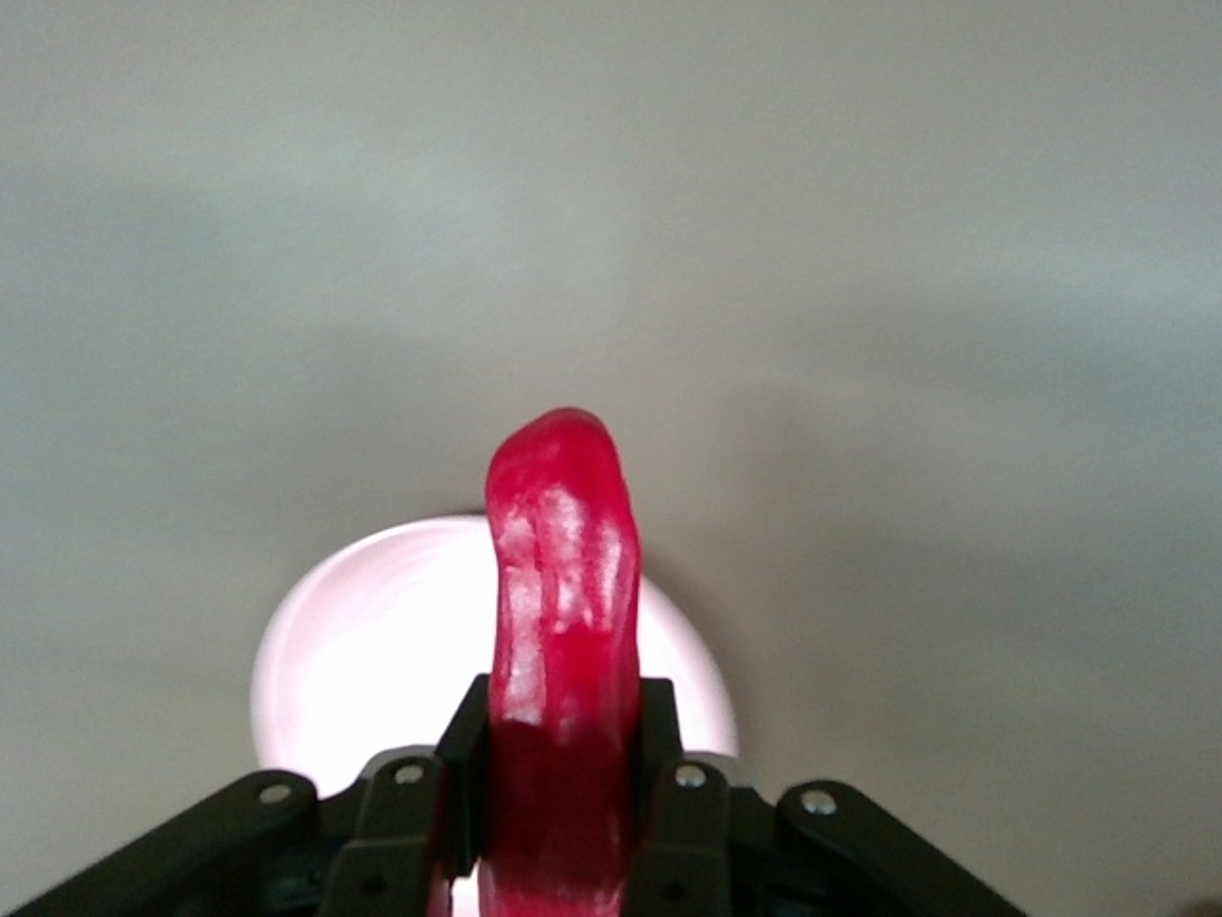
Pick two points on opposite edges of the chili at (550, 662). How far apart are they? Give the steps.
True size ~ 2.6 cm
Edge pixels: (493, 662), (638, 663)
Size in pixels = sqrt((638 - 493)**2 + (663 - 662)**2) = 145 px
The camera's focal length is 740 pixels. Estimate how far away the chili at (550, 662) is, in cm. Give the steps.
Depth = focal length * true size / size in pixels = 740 * 2.6 / 145 = 13.3 cm
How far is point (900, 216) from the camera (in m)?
0.262
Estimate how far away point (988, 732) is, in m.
0.303
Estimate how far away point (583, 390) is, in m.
0.292
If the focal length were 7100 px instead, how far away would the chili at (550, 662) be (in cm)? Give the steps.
Depth = focal length * true size / size in pixels = 7100 * 2.6 / 145 = 127.3 cm
